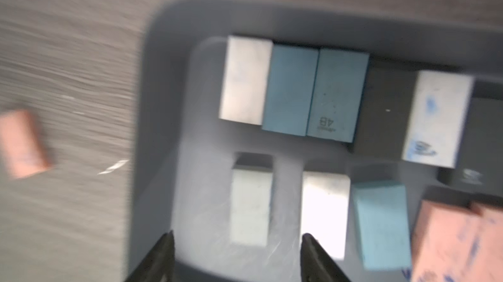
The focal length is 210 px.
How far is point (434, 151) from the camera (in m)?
0.11
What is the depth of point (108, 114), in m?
0.15
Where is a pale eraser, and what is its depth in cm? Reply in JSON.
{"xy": [250, 206], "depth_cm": 13.2}
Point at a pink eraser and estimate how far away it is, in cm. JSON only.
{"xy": [20, 144], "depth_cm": 15.6}
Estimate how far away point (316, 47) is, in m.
0.12
